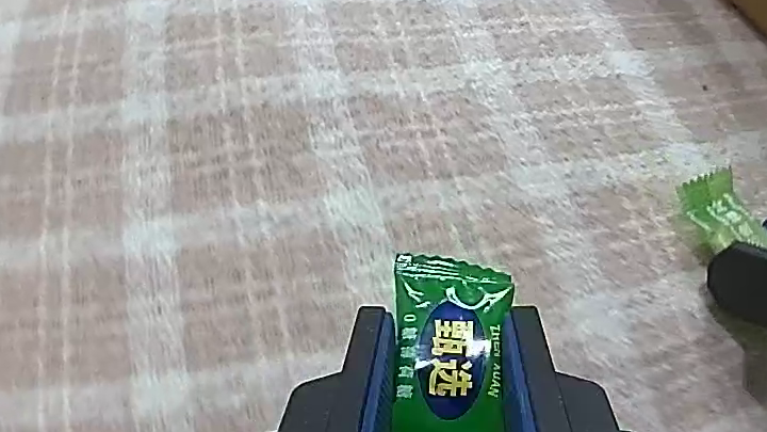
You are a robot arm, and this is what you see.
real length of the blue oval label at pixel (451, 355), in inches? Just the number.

0.8

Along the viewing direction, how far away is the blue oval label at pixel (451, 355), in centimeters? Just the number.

11.6

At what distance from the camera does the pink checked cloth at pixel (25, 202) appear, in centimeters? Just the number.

13.4

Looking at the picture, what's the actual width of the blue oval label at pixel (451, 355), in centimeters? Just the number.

1.4

